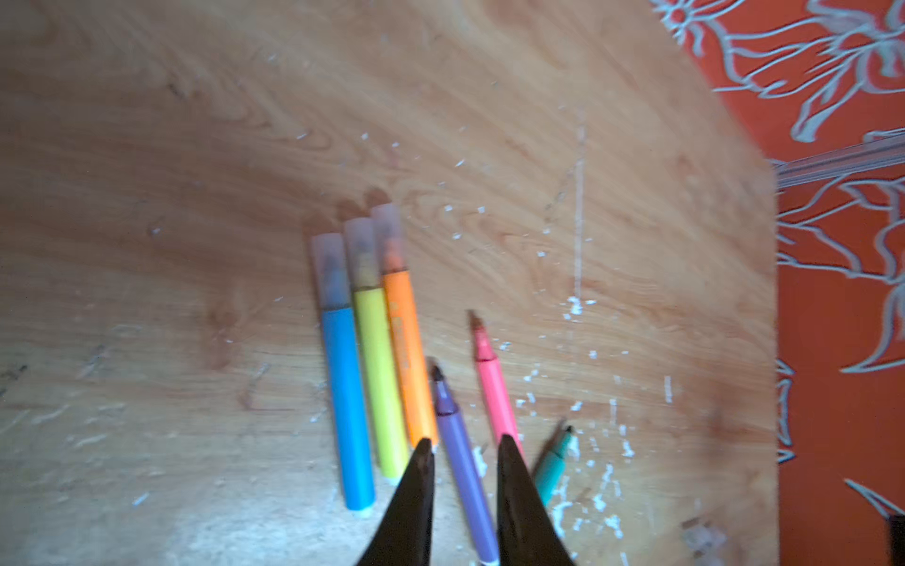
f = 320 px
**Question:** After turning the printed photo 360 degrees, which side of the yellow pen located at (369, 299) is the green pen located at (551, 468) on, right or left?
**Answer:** Right

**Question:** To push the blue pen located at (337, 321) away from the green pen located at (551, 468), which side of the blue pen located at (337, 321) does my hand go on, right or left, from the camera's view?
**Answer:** Right

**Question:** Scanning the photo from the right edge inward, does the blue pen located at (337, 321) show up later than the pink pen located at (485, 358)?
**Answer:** Yes

